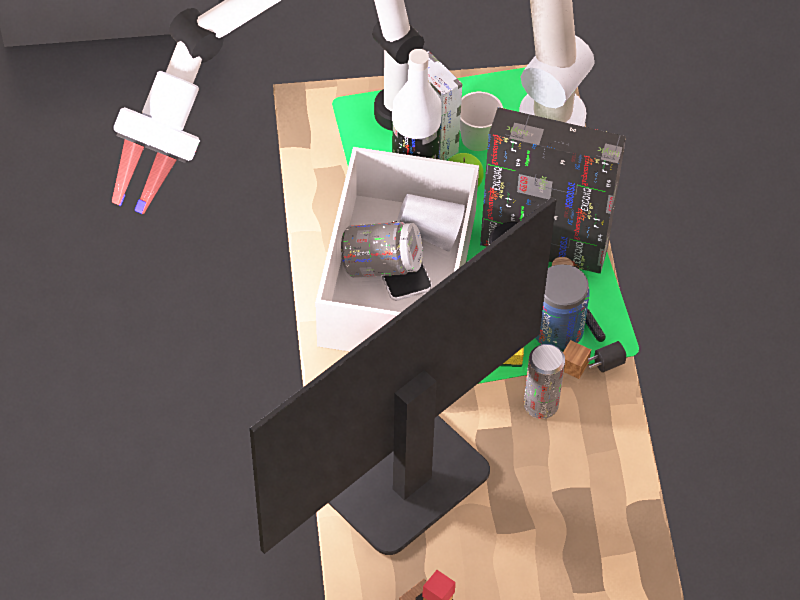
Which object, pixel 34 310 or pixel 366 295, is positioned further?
pixel 34 310

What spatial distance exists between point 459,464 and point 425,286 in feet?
1.05

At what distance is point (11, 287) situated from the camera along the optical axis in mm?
4292

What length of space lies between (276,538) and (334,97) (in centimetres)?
91.0

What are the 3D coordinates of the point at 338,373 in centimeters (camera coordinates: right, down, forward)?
(-7.9, 9.4, 267.9)

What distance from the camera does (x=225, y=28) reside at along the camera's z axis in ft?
10.29

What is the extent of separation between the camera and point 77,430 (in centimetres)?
410.4

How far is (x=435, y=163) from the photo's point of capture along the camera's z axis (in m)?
3.27

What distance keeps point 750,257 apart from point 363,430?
5.626ft

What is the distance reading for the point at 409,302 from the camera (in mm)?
3261

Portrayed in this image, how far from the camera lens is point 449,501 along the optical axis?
3.06 metres

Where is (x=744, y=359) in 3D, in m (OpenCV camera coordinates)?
(0.695, 0.120, 4.217)

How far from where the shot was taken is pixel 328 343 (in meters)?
3.20

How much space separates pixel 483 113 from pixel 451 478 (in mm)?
675

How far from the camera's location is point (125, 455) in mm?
4074

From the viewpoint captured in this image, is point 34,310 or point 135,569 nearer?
point 135,569

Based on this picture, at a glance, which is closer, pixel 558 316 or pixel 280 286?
pixel 558 316
